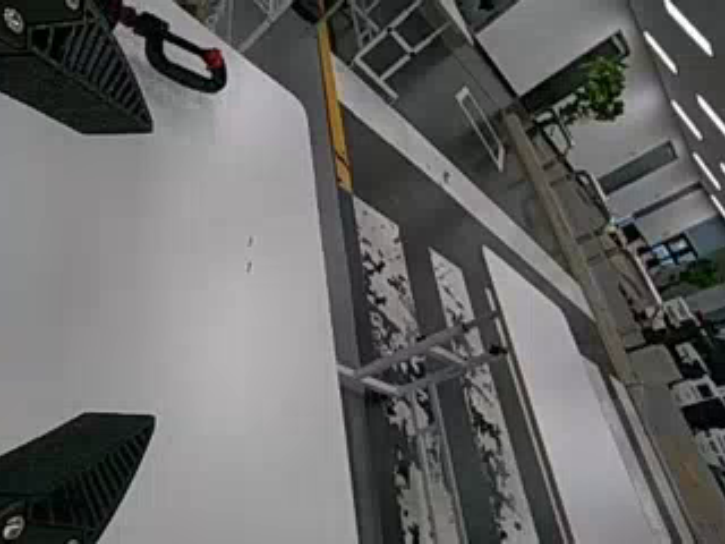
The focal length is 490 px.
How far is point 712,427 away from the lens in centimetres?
730.7

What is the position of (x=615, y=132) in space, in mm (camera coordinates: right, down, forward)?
(4187, -2324, 8398)

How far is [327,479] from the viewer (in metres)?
0.53

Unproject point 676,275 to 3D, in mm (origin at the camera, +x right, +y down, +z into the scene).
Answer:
(5899, 64, 9589)

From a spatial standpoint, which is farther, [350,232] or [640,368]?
[640,368]

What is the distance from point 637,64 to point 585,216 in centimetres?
245.1

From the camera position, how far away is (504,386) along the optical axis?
9.958 ft

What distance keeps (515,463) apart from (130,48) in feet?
8.80

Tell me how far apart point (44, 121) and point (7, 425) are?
29.4 centimetres

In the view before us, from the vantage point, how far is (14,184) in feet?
1.33

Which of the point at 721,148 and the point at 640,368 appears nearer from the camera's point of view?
the point at 640,368

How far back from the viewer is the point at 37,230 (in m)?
0.40

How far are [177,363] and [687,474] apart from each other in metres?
6.60

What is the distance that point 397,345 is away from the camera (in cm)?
227.2

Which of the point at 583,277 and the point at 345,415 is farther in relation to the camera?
the point at 583,277

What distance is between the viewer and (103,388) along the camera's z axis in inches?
15.22

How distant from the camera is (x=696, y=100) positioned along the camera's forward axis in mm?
7626
